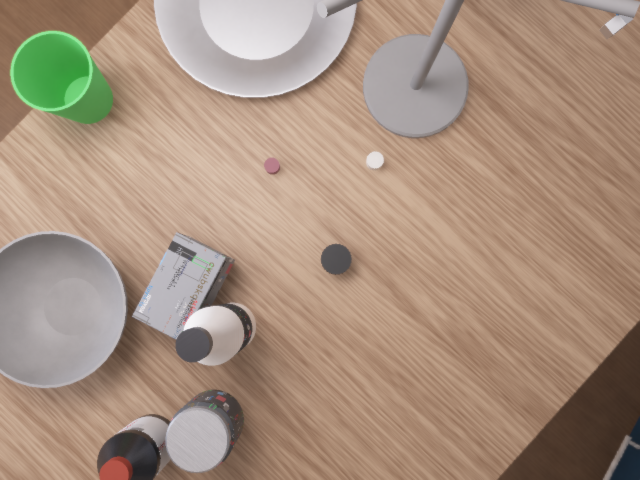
what depth is the cap @ 336,259 at
The image puts the cap @ 336,259 at a depth of 740 mm.

How far is the box @ 182,284 from where the picture was taken?
The estimated depth of the box @ 182,284 from the camera is 694 mm.

Looking at this photo, what's the depth of the bottle @ 216,334?
Relative to the camera, the bottle @ 216,334 sits at a depth of 574 mm.

